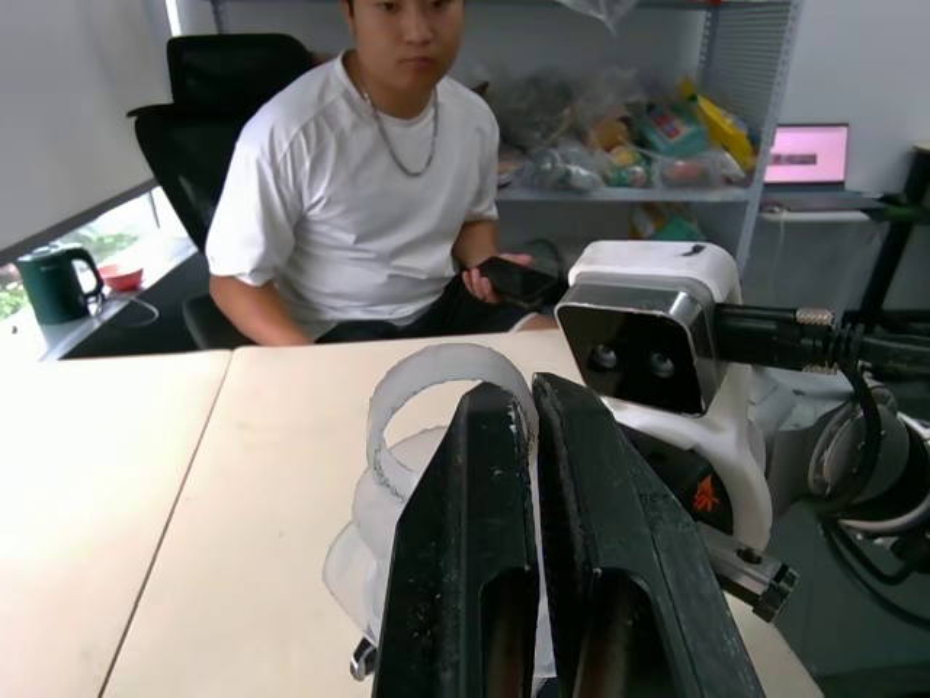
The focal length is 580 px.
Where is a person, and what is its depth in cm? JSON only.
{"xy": [365, 175], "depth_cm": 87.1}
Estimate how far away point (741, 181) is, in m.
1.50
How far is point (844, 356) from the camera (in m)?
0.14
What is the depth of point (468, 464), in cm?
7.2
